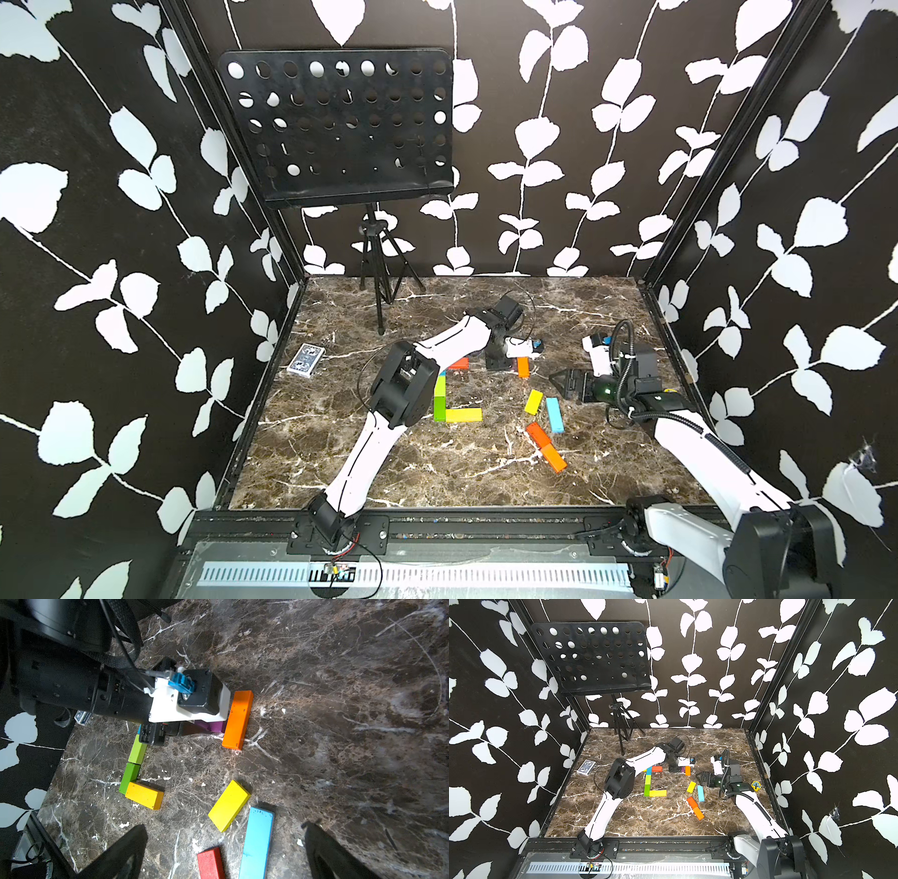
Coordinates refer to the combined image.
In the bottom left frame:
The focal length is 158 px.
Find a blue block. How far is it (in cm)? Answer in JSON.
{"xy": [258, 841], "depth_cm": 18.6}
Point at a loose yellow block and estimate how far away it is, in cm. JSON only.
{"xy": [228, 806], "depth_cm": 21.5}
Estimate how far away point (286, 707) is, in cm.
22.6
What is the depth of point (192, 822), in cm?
25.0
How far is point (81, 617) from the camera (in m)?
0.12
